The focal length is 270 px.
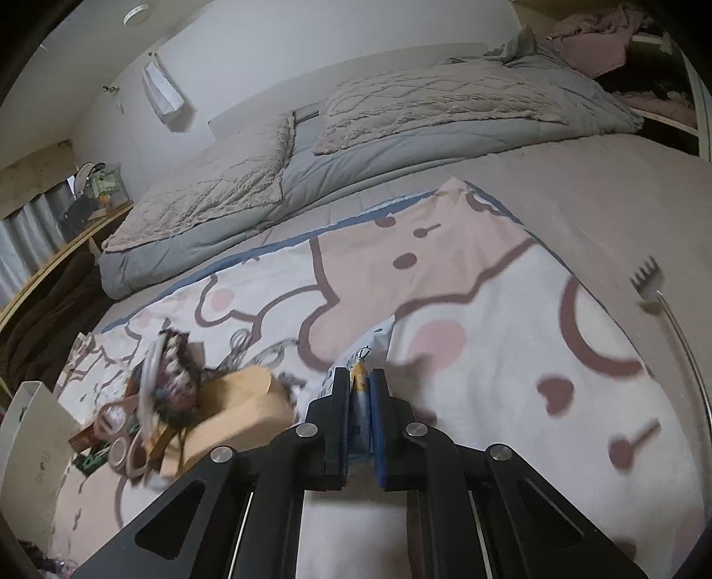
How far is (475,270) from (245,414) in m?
0.195

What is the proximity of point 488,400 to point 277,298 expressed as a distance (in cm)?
24.3

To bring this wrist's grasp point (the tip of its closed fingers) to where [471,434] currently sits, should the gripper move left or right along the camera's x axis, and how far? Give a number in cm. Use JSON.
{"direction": "right", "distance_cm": 5.4}

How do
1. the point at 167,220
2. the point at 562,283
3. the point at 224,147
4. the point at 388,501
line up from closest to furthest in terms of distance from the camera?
1. the point at 388,501
2. the point at 562,283
3. the point at 167,220
4. the point at 224,147

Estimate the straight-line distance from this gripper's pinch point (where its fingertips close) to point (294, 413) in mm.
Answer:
66

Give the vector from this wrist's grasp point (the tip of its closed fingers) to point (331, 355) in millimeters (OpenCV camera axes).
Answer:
(-22, 1, 78)

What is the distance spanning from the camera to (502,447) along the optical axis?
2.58 inches

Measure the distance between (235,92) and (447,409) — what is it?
1.177 meters

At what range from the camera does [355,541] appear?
95 millimetres

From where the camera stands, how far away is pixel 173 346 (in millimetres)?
162

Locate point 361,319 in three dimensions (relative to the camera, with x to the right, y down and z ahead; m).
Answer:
(0.002, 0.010, 0.229)

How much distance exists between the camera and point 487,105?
18.87 inches

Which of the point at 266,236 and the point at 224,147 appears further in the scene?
the point at 224,147

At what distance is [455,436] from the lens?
0.394ft

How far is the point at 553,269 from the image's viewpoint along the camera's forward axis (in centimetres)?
16.2

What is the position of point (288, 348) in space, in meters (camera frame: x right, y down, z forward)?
(-0.061, 0.036, 0.232)

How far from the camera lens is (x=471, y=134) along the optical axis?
50.2cm

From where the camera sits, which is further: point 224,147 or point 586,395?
point 224,147

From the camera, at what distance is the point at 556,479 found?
0.257 ft

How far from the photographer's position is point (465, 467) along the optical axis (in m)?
0.064

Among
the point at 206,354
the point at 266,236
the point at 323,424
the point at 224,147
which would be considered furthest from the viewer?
the point at 224,147

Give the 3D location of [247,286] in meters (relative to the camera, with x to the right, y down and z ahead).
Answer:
(-0.144, -0.026, 0.334)

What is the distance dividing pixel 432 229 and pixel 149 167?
4.239 ft

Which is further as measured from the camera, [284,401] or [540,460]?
[284,401]

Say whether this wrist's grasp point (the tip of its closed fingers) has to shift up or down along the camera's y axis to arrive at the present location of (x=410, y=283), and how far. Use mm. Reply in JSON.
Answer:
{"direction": "up", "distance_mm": 57}

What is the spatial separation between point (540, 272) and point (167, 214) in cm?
88.0

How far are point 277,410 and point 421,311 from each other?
0.124m
